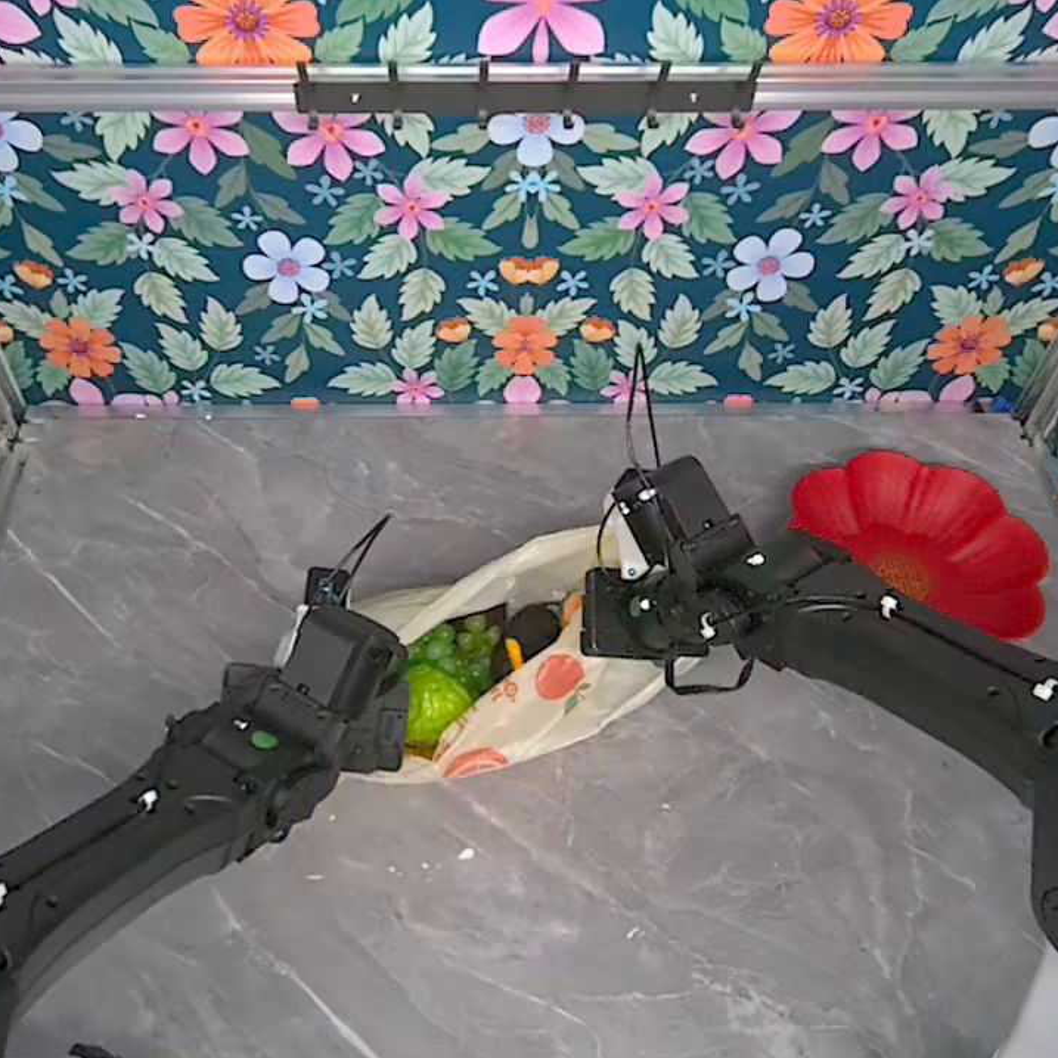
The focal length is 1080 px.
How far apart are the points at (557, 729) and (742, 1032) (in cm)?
26.4
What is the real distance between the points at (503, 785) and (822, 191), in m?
0.646
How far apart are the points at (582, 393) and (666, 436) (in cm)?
10.9
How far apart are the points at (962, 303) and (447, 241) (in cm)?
56.0
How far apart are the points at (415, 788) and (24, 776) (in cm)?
34.8
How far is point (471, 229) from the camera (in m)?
1.087
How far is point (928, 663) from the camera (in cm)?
56.4
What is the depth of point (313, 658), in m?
0.676
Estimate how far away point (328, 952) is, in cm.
86.6
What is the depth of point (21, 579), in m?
1.102
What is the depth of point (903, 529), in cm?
112.5
